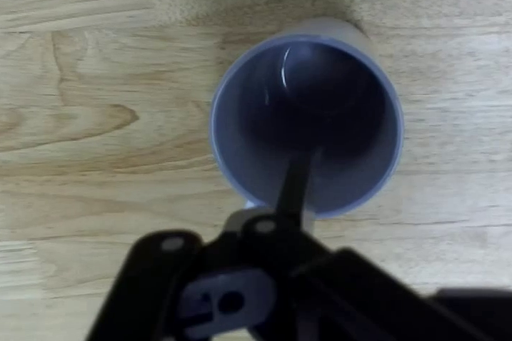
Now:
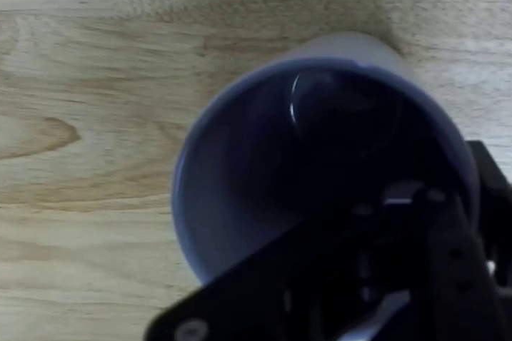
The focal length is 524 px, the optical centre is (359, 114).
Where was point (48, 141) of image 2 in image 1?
[115, 122]
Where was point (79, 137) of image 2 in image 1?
[138, 117]
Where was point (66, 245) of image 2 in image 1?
[135, 200]
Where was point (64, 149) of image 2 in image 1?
[128, 127]
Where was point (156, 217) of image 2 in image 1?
[200, 173]
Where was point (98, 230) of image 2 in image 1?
[158, 186]
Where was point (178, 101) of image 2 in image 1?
[208, 85]
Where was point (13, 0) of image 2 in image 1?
[81, 19]
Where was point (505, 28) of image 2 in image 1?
[452, 8]
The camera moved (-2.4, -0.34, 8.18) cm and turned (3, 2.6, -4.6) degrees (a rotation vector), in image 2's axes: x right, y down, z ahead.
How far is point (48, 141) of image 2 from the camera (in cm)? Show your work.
In image 1: (115, 122)
Lens distortion: small
Without the rotation = (115, 122) rotated by (-3, -2.6, 4.6) degrees = (84, 129)
Disparity in x = 84 - 48 = 36 px
Pixels from centre = 84 - 359 = -275 px
Depth = (focal length × move right - pixels from centre × move ahead) / disparity = (524 × (-2.4) - (-275) × 8.18) / 36 = (-1257.6 - (-2249.5)) / 36 = 991.9 / 36 = 27.6 cm
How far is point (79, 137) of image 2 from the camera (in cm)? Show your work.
In image 1: (138, 117)
Lens distortion: small
Without the rotation = (138, 117) rotated by (-3, -2.6, 4.6) degrees = (109, 126)
Disparity in x = 109 - 79 = 30 px
Pixels from centre = 109 - 359 = -250 px
Depth = (focal length × move right - pixels from centre × move ahead) / disparity = (524 × (-2.4) - (-250) × 8.18) / 30 = (-1257.6 - (-2045)) / 30 = 787.4 / 30 = 26.2 cm
